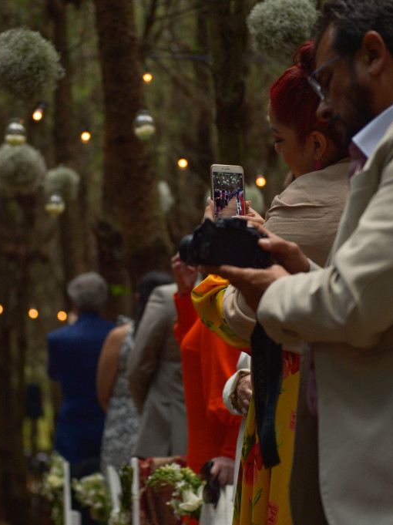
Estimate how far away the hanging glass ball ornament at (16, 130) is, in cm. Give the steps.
Opposite edges: (16, 119), (16, 145)
Physical size ≈ 24.1 cm
Size in pixels = 145 - 119 = 26 px
Focal length ≈ 840 px
Distance from the camera = focal length * physical size / size in pixels = 840 * 24.1 / 26 = 778.6 cm
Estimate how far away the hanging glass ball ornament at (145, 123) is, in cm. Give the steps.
Opposite edges: (144, 109), (144, 140)
Physical size ≈ 27.7 cm
Size in pixels = 140 - 109 = 31 px
Distance from the camera = focal length * physical size / size in pixels = 840 * 27.7 / 31 = 750.6 cm
